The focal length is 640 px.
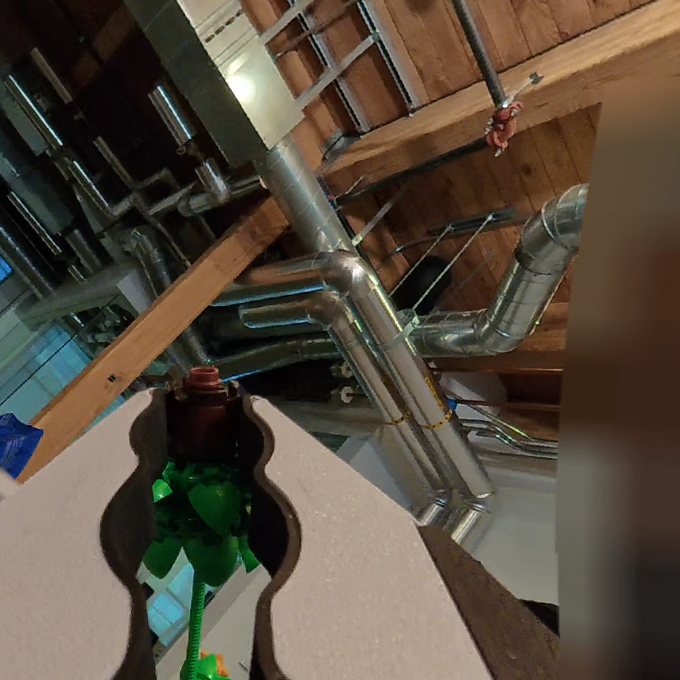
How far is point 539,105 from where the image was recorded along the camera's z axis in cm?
272.0

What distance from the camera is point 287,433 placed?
115 millimetres

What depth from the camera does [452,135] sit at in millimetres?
2994

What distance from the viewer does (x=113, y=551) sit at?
8.3cm

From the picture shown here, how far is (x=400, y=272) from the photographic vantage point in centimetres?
418.2

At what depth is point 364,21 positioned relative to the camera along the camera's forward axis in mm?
3366

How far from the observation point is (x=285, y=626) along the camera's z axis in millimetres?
73

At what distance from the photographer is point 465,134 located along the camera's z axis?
296.8 centimetres
